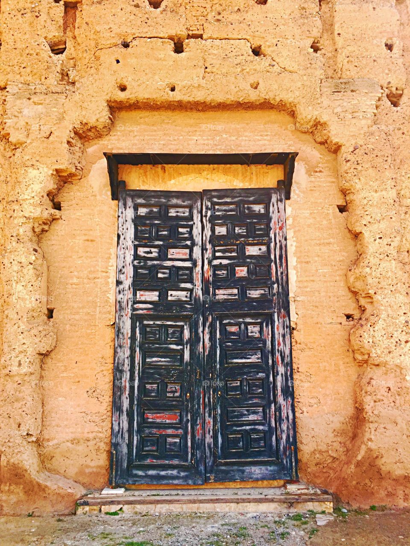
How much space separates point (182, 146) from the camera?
178 inches

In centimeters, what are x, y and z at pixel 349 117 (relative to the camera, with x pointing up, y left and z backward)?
(158, -147, -446)

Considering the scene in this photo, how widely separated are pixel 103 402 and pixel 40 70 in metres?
3.41

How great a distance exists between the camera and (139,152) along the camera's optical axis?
449 centimetres

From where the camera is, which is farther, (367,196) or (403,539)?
(367,196)

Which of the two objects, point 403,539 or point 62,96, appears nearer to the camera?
point 403,539

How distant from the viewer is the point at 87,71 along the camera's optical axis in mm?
4504

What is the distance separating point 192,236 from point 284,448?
2202mm

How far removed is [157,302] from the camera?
430 cm

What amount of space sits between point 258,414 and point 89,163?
119 inches

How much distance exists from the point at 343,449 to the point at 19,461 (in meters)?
2.89

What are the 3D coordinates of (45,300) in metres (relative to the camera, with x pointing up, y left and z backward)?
(-0.26, 1.52, -4.18)

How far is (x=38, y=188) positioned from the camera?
14.0 ft

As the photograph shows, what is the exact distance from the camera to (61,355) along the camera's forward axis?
4.14 metres

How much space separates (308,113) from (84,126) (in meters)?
2.26

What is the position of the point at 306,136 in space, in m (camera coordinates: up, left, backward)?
(1.44, -1.07, -4.61)

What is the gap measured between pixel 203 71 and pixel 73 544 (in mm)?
4384

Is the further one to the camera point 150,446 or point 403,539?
point 150,446

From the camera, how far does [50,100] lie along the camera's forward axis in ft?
14.6

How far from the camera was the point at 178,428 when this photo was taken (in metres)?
4.09

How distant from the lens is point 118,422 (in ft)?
13.3
